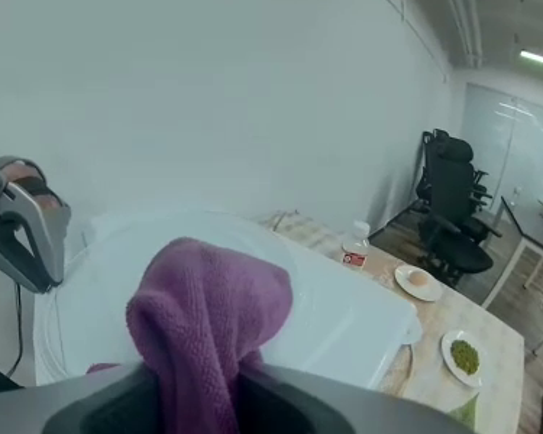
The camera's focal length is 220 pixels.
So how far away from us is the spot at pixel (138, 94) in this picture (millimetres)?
Somewhere near 523 millimetres.
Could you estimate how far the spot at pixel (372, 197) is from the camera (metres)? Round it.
Roughly 2.04 metres.
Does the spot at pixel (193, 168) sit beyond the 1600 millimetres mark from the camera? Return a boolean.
false
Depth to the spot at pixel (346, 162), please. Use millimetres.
About 1494 millimetres.
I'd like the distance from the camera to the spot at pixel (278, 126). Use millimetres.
Depth: 960 millimetres.
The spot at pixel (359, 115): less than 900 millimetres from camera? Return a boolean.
false
